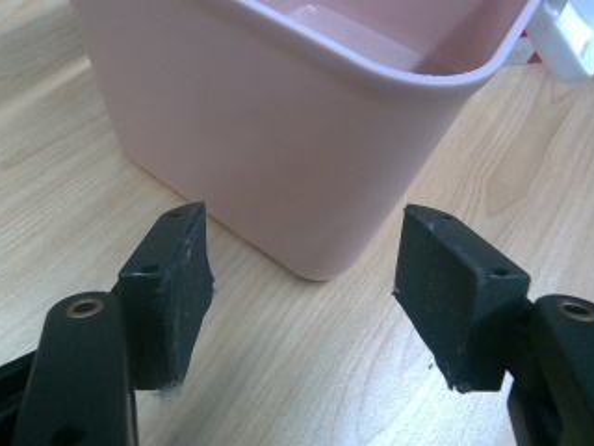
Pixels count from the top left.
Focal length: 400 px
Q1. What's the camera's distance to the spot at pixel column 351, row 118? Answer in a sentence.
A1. The estimated depth of the spot at pixel column 351, row 118 from the camera is 4.2 inches.

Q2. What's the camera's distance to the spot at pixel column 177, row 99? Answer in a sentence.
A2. The estimated depth of the spot at pixel column 177, row 99 from the camera is 5.8 inches.

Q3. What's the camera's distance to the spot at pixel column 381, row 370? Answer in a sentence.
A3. The estimated depth of the spot at pixel column 381, row 370 from the camera is 7.3 inches.

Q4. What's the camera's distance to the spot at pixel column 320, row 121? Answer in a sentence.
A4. The estimated depth of the spot at pixel column 320, row 121 from the camera is 4.5 inches.

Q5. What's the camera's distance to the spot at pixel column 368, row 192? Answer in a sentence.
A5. The estimated depth of the spot at pixel column 368, row 192 from the camera is 5.2 inches.

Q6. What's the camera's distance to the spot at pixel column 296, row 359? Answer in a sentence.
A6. The estimated depth of the spot at pixel column 296, row 359 from the camera is 7.1 inches.

